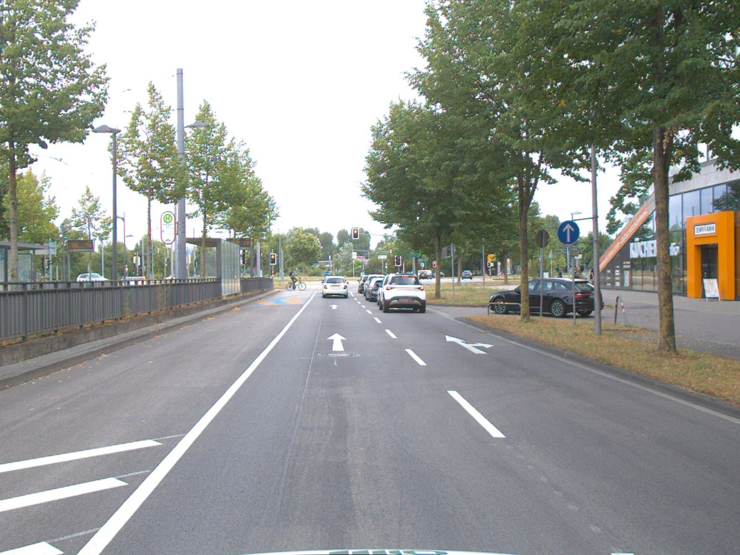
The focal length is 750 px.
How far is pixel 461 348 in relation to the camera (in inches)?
652

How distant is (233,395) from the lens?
9.55 meters

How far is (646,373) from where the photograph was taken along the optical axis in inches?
457

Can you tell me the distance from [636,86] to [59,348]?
11285mm

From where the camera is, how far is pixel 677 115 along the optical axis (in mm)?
12118

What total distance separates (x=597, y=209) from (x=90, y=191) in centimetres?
4212

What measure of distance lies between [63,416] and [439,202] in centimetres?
3554

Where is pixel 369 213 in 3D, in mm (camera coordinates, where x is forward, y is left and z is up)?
(52939, 30, 4328)

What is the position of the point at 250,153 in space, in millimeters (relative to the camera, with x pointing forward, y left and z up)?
(42966, 6878, 6841)

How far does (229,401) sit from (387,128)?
35.5m

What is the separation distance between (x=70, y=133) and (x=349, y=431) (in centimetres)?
884

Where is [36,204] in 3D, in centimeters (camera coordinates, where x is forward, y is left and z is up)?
(4237, 1916, 400)

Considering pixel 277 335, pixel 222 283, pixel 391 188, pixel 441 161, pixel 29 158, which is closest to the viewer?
pixel 29 158

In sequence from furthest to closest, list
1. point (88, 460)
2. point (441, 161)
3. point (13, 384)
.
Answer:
point (441, 161)
point (13, 384)
point (88, 460)

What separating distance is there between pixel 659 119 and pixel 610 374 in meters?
4.07

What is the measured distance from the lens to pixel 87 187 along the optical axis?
52273 millimetres

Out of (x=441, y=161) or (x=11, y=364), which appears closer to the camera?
(x=11, y=364)

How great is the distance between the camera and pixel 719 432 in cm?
770

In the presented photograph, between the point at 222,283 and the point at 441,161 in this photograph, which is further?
the point at 222,283

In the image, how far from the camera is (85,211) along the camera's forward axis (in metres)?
51.7

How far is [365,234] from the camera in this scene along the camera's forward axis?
234 ft

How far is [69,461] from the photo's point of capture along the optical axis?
240 inches
